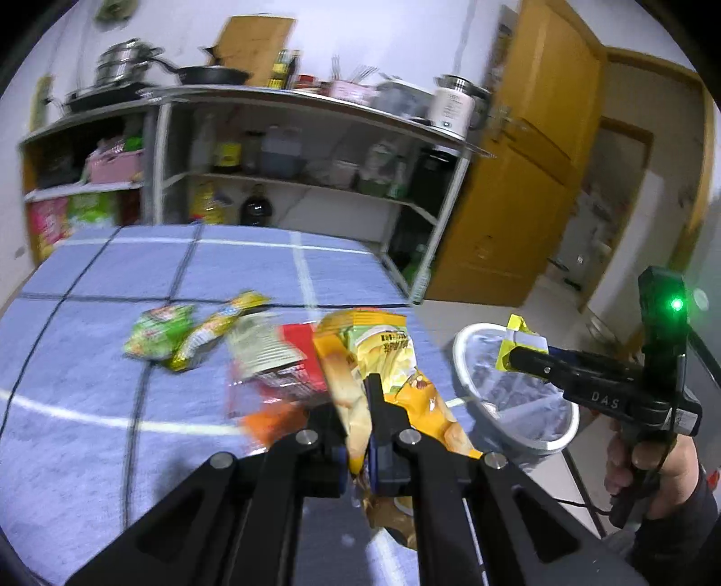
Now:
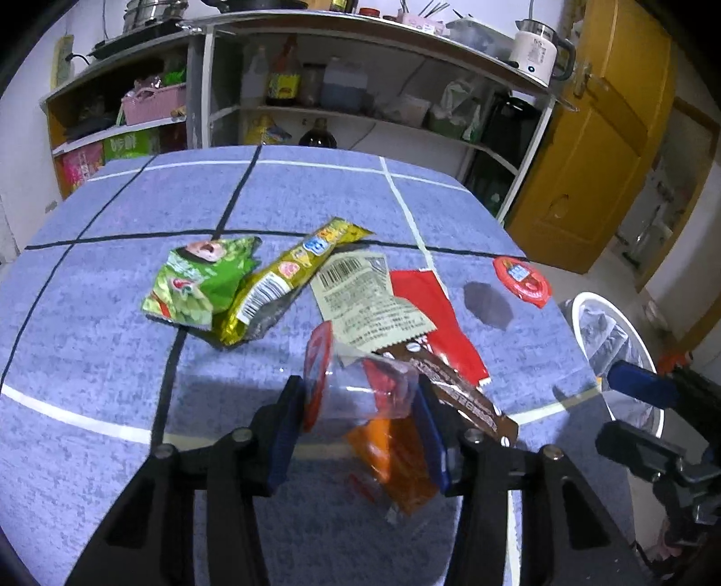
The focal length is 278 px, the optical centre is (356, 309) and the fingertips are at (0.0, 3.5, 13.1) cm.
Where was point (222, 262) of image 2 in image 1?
[173, 321]
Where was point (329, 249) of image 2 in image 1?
[240, 312]
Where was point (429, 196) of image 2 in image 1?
[330, 263]
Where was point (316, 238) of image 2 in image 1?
[232, 305]
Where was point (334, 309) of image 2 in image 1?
[241, 349]
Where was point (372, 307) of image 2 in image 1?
[259, 347]
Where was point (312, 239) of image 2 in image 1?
[229, 306]
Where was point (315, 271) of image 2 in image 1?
[232, 325]
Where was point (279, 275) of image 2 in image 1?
[210, 328]
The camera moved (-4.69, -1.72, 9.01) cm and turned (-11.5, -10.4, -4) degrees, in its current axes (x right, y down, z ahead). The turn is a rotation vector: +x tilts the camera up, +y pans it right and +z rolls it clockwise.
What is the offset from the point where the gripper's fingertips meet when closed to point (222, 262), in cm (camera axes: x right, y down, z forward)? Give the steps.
Match in image 1: (173, 321)
Lens distortion: too large to triangulate
Estimated depth: about 13.7 cm
Right of the camera: about -7.3 cm
Down from the camera: about -2.6 cm
From the fingertips = (right, down, depth) - fingertips = (-7.3, -2.6, 13.7) - (0.0, 3.5, 13.1) = (-7.3, -6.1, 0.6) cm
Between the fingers? no
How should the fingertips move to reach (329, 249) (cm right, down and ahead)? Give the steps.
Match in image 1: (240, 312)
Lens distortion: too large to triangulate
Estimated depth: about 16.6 cm
Right of the camera = (x - centre x) * depth / focal length = (329 - 356) * 16.6 / 278 = -1.6 cm
Down from the camera = (y - centre y) * depth / focal length = (249 - 309) * 16.6 / 278 = -3.6 cm
From the fingertips = (right, down, depth) - fingertips = (-1.6, -3.6, 16.6) - (0.0, 3.5, 13.1) = (-1.6, -7.1, 3.5) cm
Between the fingers? no
